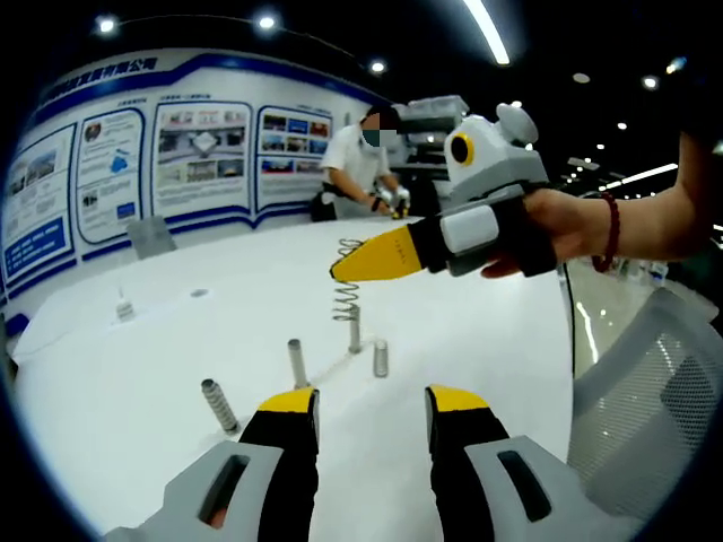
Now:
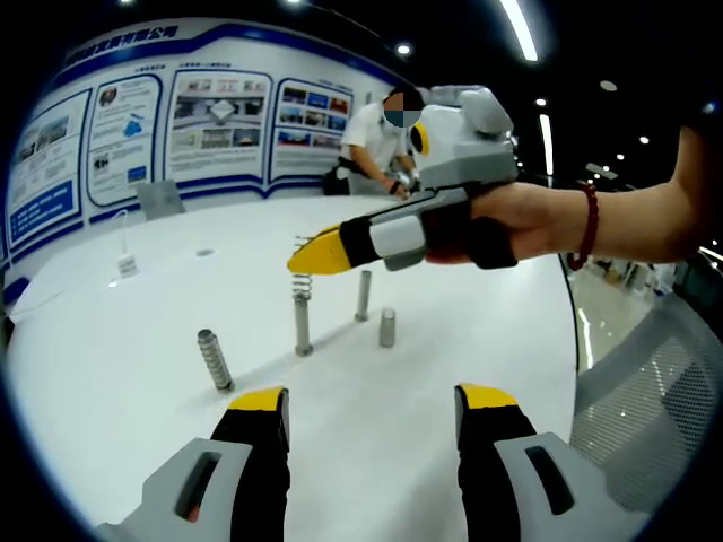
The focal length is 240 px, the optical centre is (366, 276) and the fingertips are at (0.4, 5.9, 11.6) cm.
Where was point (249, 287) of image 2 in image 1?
[245, 328]
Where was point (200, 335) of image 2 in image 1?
[203, 385]
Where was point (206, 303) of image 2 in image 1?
[205, 347]
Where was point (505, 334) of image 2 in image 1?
[500, 350]
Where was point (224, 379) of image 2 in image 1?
[230, 422]
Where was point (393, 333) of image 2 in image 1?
[387, 363]
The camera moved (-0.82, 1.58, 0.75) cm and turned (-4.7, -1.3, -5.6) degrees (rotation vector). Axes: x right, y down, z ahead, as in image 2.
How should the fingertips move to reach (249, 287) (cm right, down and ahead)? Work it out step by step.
Match in image 1: (245, 328)
Lens distortion: too large to triangulate
Estimated depth: about 31.0 cm
Right of the camera: about -16.7 cm
Down from the camera: about 1.5 cm
Offset = (right, down, depth) - fingertips = (-16.7, 1.5, 31.0) - (0.4, 5.9, 11.6) = (-17.1, -4.4, 19.4) cm
Is that point where the fingertips would close? no
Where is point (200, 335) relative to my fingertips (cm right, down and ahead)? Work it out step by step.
Match in image 1: (203, 385)
Lens distortion: too large to triangulate
Estimated depth: about 13.3 cm
Right of the camera: about -11.5 cm
Down from the camera: about 4.1 cm
Offset = (right, down, depth) - fingertips = (-11.5, 4.1, 13.3) - (0.4, 5.9, 11.6) = (-11.9, -1.8, 1.7) cm
Is that point where the fingertips would close? no
